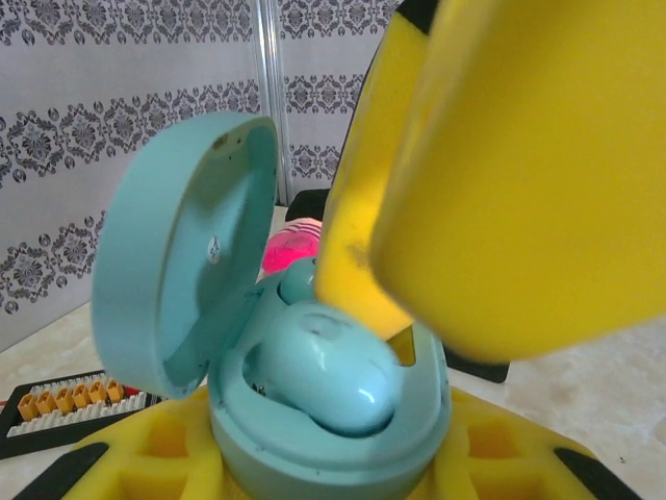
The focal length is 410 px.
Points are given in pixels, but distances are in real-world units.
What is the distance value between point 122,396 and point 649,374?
48.2cm

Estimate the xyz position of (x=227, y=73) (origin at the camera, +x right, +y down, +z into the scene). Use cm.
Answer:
(-17.3, -31.6, 71.6)

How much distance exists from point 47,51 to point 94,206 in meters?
0.18

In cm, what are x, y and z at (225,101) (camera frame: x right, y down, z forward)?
(-17.8, -26.8, 72.2)

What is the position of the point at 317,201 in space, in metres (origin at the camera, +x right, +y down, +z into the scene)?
(-0.012, -0.075, 0.593)

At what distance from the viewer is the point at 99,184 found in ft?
1.74

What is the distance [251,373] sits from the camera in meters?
0.06

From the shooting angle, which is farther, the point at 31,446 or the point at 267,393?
the point at 31,446

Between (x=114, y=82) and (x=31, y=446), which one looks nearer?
(x=31, y=446)

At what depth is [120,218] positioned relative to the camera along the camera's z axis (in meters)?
0.05

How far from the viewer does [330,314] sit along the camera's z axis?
68 millimetres

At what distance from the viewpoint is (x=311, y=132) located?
828mm

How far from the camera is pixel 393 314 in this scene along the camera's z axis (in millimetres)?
71

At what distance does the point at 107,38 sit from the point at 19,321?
360 millimetres

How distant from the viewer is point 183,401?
0.07 metres

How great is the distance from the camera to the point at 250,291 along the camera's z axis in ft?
0.28

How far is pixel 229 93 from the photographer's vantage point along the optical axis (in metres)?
0.73

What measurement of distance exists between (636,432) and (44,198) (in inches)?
24.67

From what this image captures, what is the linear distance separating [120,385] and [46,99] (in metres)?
0.33

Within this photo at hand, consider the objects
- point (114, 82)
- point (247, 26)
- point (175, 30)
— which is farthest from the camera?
point (247, 26)

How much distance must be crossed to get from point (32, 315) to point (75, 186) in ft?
0.53

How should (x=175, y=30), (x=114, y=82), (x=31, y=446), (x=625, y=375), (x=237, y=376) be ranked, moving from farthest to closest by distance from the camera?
(x=175, y=30) → (x=114, y=82) → (x=625, y=375) → (x=31, y=446) → (x=237, y=376)

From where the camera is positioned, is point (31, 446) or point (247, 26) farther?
point (247, 26)
